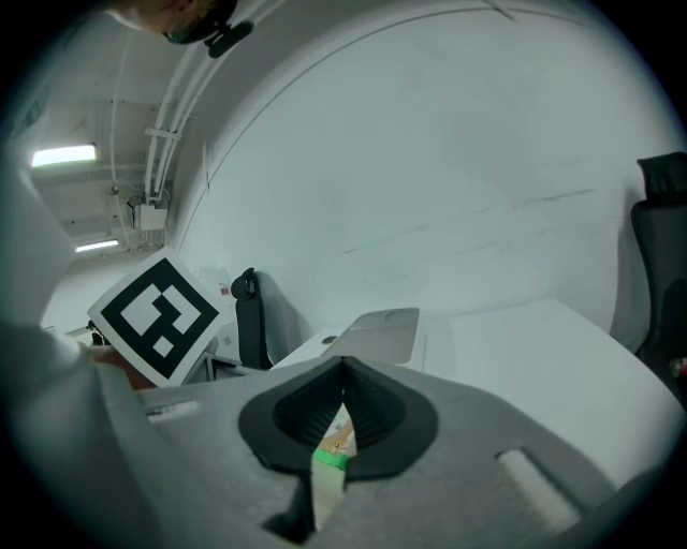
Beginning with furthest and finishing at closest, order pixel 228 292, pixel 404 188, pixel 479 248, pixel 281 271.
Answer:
pixel 228 292, pixel 281 271, pixel 404 188, pixel 479 248

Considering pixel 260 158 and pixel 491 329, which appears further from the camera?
pixel 260 158

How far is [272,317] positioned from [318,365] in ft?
3.27

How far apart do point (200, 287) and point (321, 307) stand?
2.233 feet

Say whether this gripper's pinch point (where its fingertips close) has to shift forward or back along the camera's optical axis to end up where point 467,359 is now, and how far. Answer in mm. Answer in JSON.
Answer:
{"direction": "forward", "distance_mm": 175}

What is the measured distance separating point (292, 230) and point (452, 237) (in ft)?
2.19

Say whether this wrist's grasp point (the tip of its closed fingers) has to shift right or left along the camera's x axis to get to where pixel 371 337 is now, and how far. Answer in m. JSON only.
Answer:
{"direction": "right", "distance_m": 0.069}

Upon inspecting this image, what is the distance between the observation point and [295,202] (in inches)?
27.85

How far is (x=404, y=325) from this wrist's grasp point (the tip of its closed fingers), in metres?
0.31

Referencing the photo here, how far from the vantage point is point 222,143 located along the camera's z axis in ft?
3.22

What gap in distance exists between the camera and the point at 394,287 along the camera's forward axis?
1.871 ft

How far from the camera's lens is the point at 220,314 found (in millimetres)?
87

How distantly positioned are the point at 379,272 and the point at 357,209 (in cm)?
24.9

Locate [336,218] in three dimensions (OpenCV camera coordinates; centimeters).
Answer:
(-3.5, -22.8, 62.7)

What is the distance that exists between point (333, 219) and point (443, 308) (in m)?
0.53

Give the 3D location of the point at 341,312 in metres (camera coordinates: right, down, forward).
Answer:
(-0.015, 0.164, 0.699)

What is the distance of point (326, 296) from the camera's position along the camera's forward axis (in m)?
0.72

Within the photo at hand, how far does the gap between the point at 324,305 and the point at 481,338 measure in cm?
60.2

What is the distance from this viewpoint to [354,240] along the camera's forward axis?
2.002ft

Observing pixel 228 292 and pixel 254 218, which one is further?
pixel 228 292

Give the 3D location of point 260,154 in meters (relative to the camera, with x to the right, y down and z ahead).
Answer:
(-0.509, -0.722, 0.775)

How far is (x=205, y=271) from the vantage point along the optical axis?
3.476 feet

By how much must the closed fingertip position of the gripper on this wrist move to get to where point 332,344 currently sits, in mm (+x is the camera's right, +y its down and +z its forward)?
(-25, 117, 270)

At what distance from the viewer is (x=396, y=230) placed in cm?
53.1

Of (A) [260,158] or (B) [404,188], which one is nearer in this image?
(B) [404,188]

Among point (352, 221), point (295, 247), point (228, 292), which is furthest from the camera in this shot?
point (228, 292)

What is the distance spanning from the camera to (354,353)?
0.31 m
